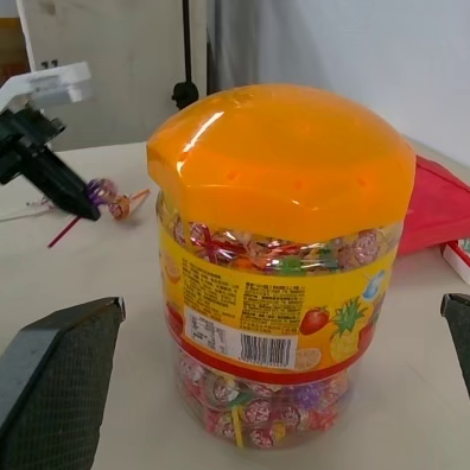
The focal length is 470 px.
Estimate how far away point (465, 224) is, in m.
0.527
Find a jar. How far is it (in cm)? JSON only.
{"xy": [286, 183], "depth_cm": 20.6}
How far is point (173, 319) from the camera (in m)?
0.286
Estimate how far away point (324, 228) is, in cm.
21.3
